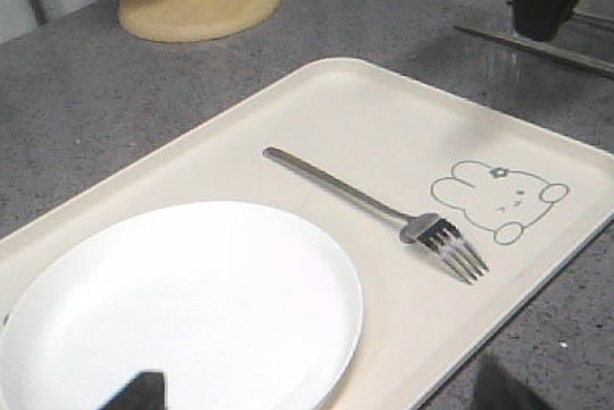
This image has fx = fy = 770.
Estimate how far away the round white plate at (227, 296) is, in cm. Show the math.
Real span ≈ 18.1 cm
Opposite edges: (19, 301), (347, 365)
Span in the image = √((347 − 19)² + (365 − 301)²) = 334 px
Depth = focal length × real span ÷ span in the image = 770 × 18.1 ÷ 334 = 41.7 cm
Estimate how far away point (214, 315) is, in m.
0.417
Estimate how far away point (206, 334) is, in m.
0.407
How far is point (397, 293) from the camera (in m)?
0.416
